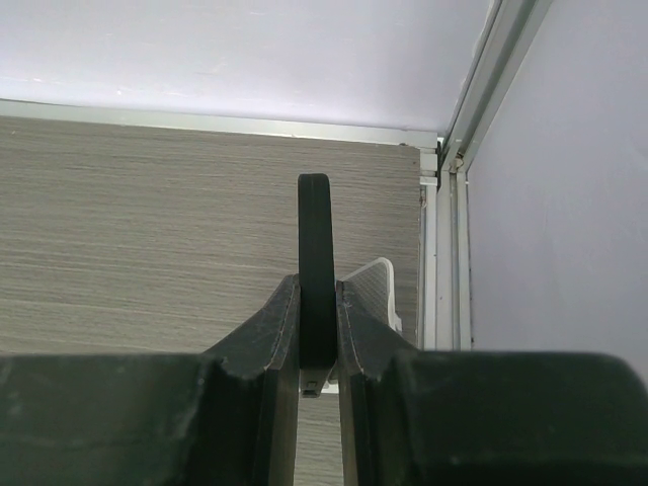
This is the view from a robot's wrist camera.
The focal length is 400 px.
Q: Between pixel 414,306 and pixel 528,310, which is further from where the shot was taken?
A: pixel 414,306
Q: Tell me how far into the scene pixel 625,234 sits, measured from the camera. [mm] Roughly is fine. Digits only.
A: 175
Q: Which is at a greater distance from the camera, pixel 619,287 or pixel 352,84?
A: pixel 352,84
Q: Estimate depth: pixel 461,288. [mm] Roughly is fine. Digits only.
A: 389
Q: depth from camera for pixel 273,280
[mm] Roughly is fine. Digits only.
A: 346
